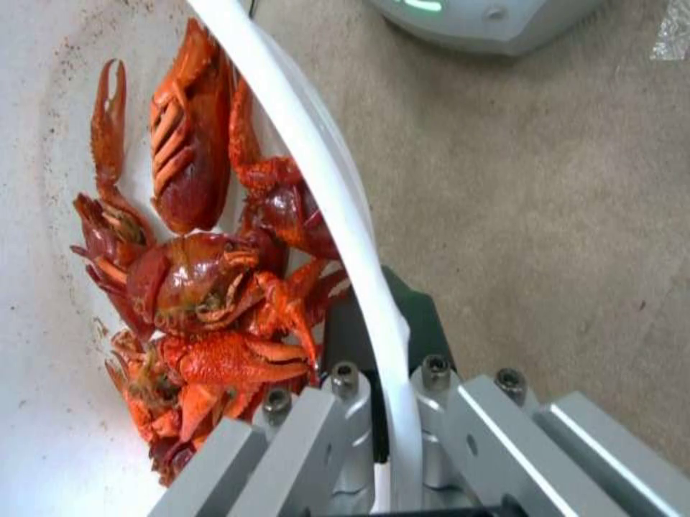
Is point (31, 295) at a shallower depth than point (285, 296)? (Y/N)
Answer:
N
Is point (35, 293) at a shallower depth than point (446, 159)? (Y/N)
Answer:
Y
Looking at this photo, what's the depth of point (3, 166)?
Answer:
approx. 6.6 in
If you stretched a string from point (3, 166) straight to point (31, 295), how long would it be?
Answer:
approx. 2.0 in
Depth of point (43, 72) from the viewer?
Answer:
approx. 6.5 in
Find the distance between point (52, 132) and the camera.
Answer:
approx. 6.9 in
